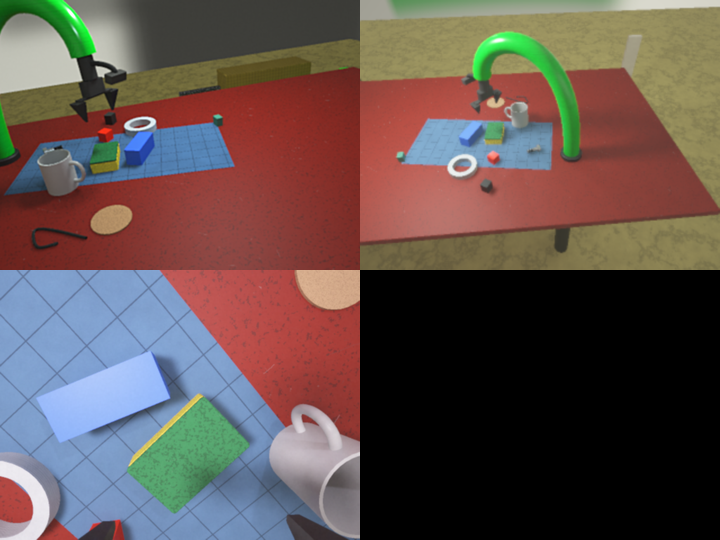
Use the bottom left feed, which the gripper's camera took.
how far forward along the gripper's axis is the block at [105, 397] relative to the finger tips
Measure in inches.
About 4 in, forward only.
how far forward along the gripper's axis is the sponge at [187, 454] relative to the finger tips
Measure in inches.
About 4 in, forward only.
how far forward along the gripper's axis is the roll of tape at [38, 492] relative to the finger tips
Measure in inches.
About 5 in, forward only.
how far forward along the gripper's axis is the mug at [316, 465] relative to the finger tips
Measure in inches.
About 3 in, forward only.
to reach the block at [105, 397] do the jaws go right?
no
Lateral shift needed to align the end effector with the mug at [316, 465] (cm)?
Roughly 11 cm right.
